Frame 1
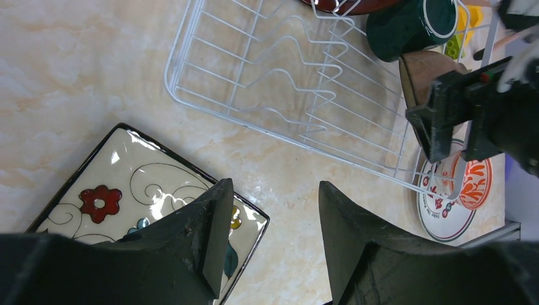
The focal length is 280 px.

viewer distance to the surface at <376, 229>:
8.3 cm.
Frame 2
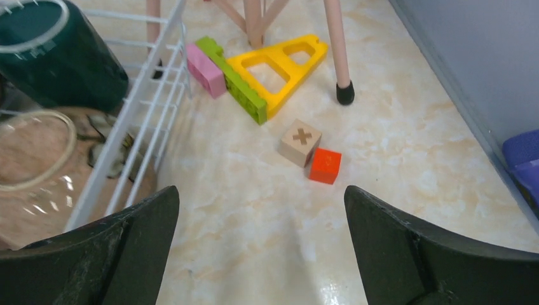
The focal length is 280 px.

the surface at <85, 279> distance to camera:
7.1 cm.
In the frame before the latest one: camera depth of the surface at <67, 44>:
26.8 cm.
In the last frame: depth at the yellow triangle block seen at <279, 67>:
33.2 cm.
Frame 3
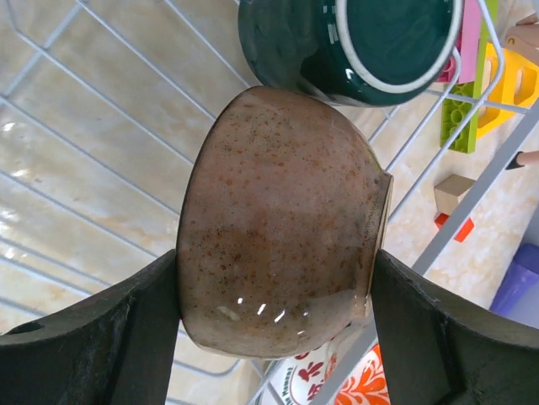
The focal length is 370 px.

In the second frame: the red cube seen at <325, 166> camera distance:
25.6 cm.
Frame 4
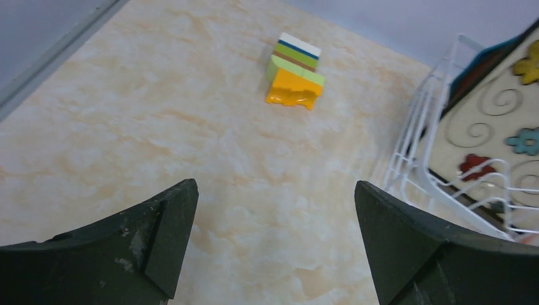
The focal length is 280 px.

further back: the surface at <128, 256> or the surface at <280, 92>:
The surface at <280, 92>.
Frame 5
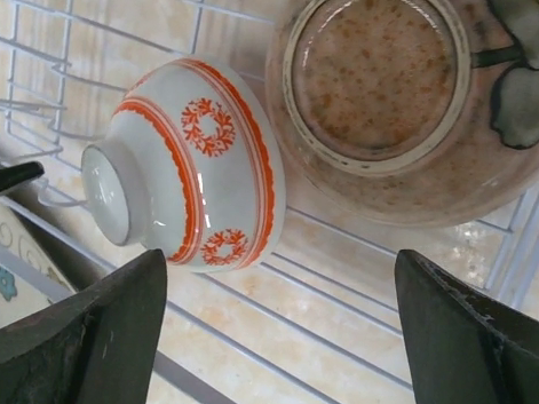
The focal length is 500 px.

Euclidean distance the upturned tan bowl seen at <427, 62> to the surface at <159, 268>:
10.3 cm.
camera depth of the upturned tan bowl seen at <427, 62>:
15.4 cm.
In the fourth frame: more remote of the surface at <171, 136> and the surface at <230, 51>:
The surface at <230, 51>.
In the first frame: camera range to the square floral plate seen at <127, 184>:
28.7 cm.
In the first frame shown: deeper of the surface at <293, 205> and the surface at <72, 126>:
The surface at <293, 205>.
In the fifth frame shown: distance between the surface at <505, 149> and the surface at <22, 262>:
41.1 cm.
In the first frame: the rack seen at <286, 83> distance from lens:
37.9 cm.
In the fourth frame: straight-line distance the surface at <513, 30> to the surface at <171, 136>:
62.3 cm.
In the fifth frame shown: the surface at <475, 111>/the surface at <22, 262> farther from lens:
The surface at <22, 262>.
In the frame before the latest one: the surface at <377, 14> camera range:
52.3 cm.
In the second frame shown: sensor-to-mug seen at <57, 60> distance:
22.3 cm.
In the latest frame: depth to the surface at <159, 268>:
14.1 cm.
